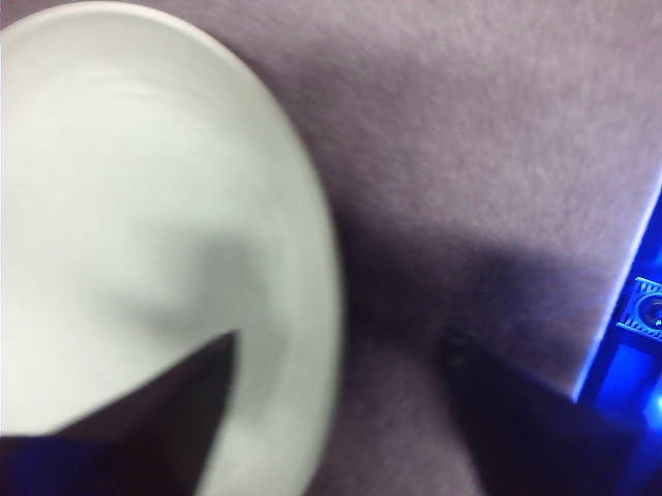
[request] Along the viewing direction, how far away is the point at [441, 171]? Use a full sentence.
[reply] The photo places the point at [441, 171] at a depth of 0.141m.
[request] Figure out whether the point at [605, 287] or the point at [345, 79] is nearer the camera. Use a full sentence.
[reply] Comparing the point at [345, 79] and the point at [605, 287], the smaller distance from the camera belongs to the point at [605, 287].
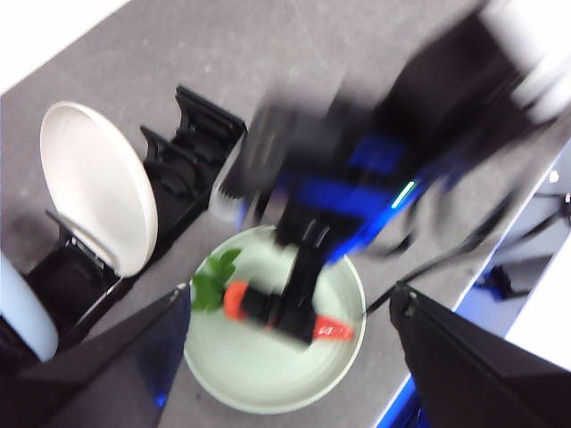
[request] Along the viewing direction, how far away is the point at [86, 273]? Use a full sentence.
[reply] The photo places the point at [86, 273] at a depth of 0.494m.
[request] Figure out whether the point at [177, 123] or the point at [204, 256] is nearer the camera. Use a full sentence.
[reply] Comparing the point at [204, 256] and the point at [177, 123], the smaller distance from the camera belongs to the point at [204, 256].
